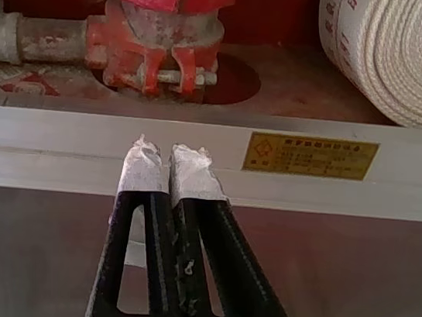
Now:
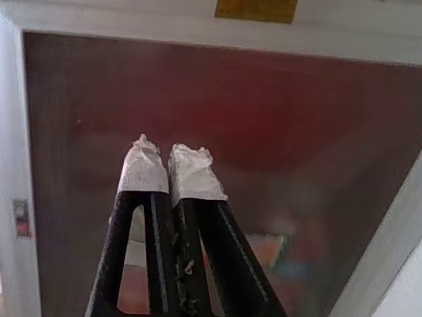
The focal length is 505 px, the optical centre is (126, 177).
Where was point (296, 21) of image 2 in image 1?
[370, 177]
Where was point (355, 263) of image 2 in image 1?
out of view
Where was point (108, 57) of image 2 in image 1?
[78, 215]
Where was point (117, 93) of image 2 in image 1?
[94, 257]
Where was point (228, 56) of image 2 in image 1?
[261, 216]
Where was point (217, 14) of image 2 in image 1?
[248, 166]
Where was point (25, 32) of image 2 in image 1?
out of view
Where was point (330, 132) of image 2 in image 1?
[402, 303]
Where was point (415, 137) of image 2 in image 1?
out of view
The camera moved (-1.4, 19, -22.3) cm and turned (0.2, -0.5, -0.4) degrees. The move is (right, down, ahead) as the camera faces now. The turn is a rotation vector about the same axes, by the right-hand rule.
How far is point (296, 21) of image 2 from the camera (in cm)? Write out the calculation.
In image 1: (370, 177)
Lens distortion: small
With the camera's turn undone = (370, 177) rotated by (-0.2, 0.5, 0.4) degrees = (375, 180)
Disparity in y = 180 - 21 = 159 px
Pixels from centre = 180 - 177 = 3 px
Depth = (focal length * move down - pixels from centre * move ahead) / disparity = (505 * 19 - 3 * (-22.3)) / 159 = (9595 - (-66.9)) / 159 = 9661.9 / 159 = 60.8 cm
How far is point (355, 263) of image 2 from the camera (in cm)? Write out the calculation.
In image 1: out of view, so can't triangulate
Depth: about 87.2 cm
